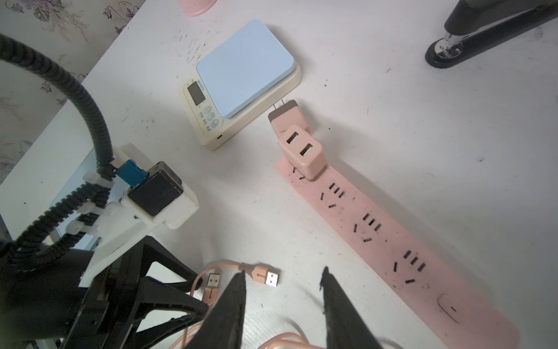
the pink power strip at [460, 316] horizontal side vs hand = Right
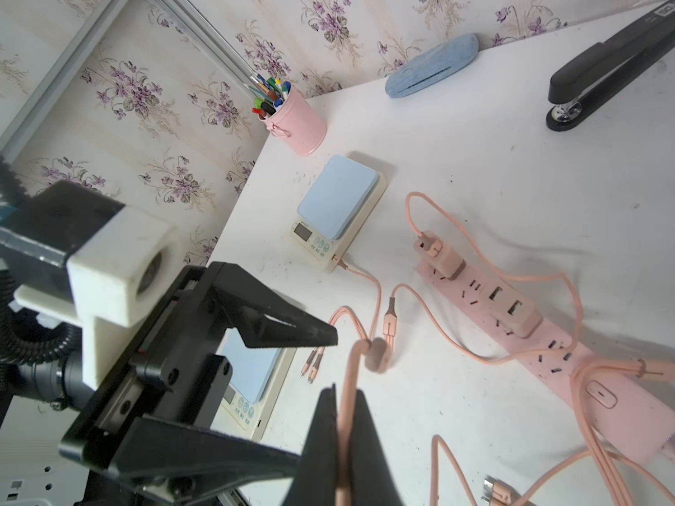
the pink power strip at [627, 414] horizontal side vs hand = Right
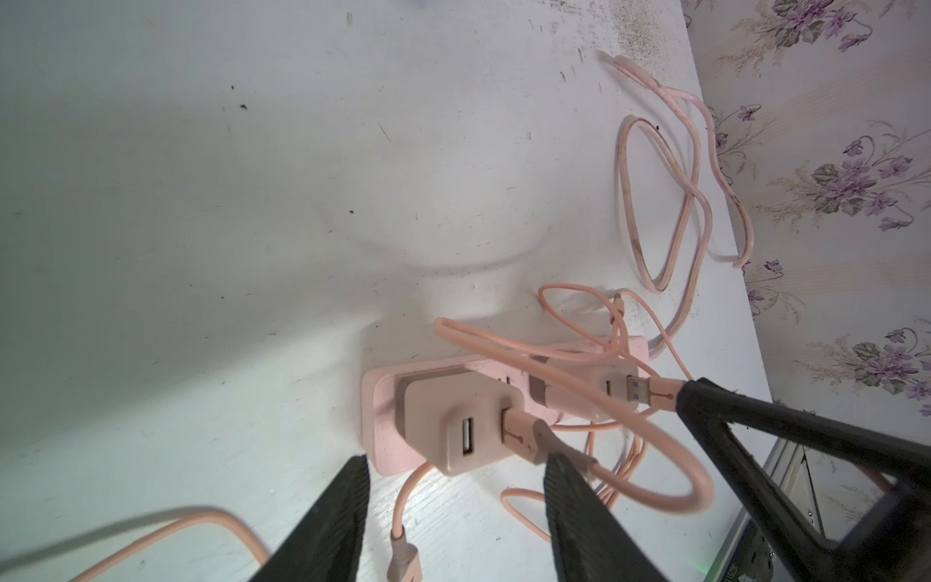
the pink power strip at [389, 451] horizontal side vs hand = Left
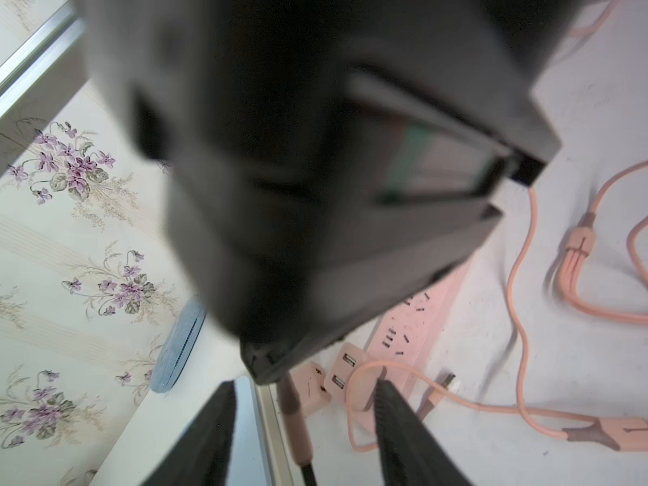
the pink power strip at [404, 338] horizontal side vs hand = Right
